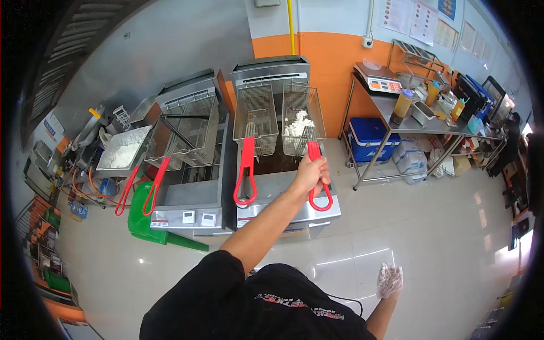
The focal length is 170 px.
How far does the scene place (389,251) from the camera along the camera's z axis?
120.3 centimetres

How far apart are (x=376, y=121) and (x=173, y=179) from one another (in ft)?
5.789

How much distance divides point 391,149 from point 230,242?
1885mm

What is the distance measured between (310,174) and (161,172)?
430 millimetres

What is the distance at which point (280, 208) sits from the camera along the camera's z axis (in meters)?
0.355

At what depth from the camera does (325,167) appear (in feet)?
1.292

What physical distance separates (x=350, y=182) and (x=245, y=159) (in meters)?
1.440

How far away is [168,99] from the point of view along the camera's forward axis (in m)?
0.764

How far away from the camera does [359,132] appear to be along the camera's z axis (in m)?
1.449

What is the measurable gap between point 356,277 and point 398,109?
1.312 meters

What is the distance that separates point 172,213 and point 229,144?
0.428 meters

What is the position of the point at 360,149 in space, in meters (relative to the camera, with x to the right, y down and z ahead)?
(0.818, -0.218, 1.510)

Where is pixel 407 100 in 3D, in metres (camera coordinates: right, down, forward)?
(0.739, -0.402, 0.702)

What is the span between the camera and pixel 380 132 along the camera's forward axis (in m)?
1.431

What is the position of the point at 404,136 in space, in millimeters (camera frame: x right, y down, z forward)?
(1397, -380, 1476)

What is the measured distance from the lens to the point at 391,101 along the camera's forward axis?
1431 mm

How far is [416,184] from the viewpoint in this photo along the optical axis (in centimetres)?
139.3

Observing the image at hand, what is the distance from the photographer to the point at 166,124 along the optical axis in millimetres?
637
